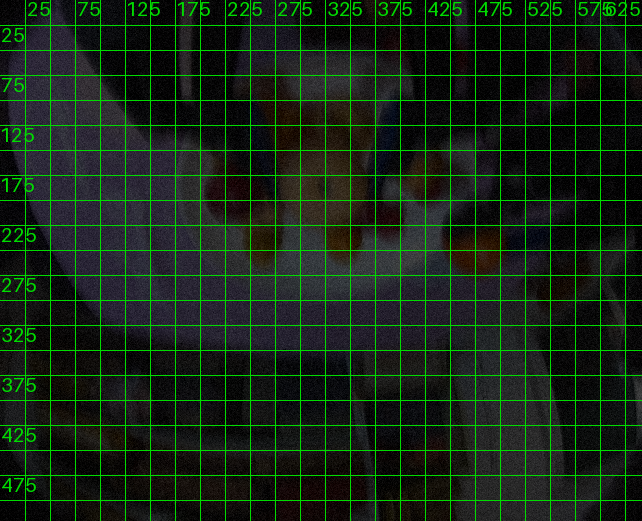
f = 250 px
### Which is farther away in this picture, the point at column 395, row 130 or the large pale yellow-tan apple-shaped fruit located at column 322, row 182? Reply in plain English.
In terms of distance to the camera, between the point at column 395, row 130 and the large pale yellow-tan apple-shaped fruit located at column 322, row 182 the larger belongs to the large pale yellow-tan apple-shaped fruit located at column 322, row 182.

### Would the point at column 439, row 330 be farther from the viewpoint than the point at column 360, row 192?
yes

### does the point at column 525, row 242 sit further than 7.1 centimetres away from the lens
yes

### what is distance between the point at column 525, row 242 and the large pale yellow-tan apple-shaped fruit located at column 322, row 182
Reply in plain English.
Straight-line distance, the point at column 525, row 242 to the large pale yellow-tan apple-shaped fruit located at column 322, row 182: 14 centimetres.

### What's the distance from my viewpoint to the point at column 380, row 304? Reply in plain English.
From where the picture was taken, the point at column 380, row 304 is about 41 centimetres away.

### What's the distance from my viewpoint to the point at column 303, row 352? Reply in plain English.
The depth at the point at column 303, row 352 is 56 centimetres.

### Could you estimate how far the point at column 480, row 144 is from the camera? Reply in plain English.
The camera sees the point at column 480, row 144 at a depth of 19 centimetres.

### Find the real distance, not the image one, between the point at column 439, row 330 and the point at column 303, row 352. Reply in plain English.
The point at column 439, row 330 and the point at column 303, row 352 sit about 36 centimetres from each other.

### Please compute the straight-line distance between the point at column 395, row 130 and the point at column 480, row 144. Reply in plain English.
Taking depth into account, the point at column 395, row 130 and the point at column 480, row 144 are 19 centimetres apart.

